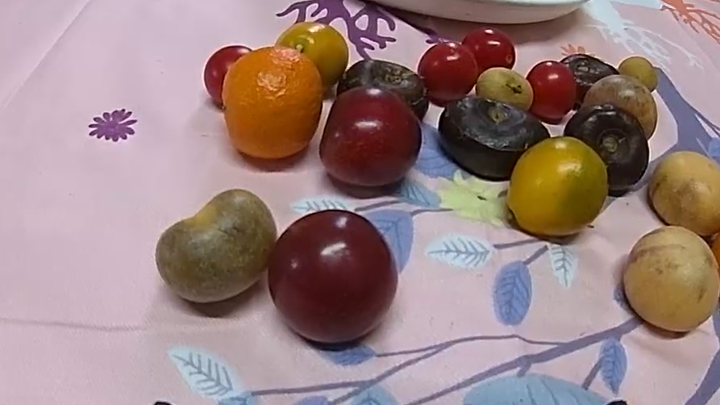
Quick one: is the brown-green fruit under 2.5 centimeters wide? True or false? False.
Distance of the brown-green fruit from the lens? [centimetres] Approx. 13.7 centimeters.
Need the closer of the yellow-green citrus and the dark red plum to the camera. The dark red plum.
